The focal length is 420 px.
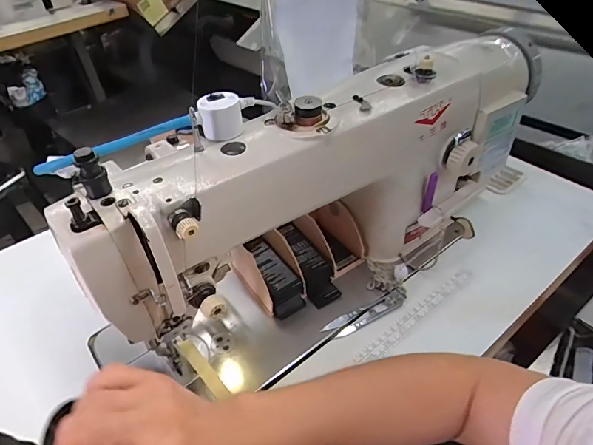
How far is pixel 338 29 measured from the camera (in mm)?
772

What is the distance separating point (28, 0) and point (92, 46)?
2.236 feet

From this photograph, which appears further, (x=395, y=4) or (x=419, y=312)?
(x=395, y=4)

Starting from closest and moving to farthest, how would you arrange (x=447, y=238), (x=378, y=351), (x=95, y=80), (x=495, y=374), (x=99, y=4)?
(x=495, y=374) → (x=378, y=351) → (x=447, y=238) → (x=99, y=4) → (x=95, y=80)

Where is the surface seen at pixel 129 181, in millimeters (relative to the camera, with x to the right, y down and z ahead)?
(-132, -32, 333)

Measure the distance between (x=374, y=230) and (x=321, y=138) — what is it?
0.19m

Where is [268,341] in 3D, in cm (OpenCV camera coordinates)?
(-3.2, 13.4, 47.6)

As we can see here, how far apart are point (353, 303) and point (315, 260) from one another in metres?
0.07

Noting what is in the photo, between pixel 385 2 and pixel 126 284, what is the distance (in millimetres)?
1220

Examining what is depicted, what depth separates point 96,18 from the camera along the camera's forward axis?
1461 mm

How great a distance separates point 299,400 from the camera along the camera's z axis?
0.29 meters

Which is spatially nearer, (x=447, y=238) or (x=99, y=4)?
(x=447, y=238)

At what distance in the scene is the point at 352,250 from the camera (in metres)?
0.56

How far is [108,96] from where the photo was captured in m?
1.88

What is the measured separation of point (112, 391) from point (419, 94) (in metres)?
0.38

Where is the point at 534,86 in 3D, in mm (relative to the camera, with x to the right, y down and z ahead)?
(305, -174, 540)

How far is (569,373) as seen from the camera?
704 mm

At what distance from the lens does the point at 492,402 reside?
1.023ft

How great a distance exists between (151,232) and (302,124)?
0.18 metres

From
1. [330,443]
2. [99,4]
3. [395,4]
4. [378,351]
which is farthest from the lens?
[99,4]

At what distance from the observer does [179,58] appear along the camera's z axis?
1820 millimetres

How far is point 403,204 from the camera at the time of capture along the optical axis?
50.6 centimetres

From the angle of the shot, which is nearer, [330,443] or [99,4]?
[330,443]
